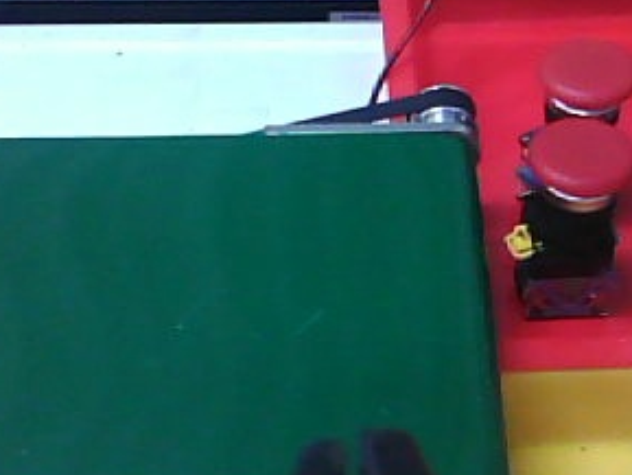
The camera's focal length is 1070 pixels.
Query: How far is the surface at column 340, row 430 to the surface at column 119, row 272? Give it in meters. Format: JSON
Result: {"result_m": 0.096}
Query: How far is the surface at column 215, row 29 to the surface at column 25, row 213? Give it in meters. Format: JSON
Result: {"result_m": 0.211}
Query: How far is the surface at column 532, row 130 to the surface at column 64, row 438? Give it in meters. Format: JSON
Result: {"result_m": 0.261}
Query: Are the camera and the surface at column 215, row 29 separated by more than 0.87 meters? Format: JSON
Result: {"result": false}
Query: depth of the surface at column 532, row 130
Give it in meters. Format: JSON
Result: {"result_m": 0.482}
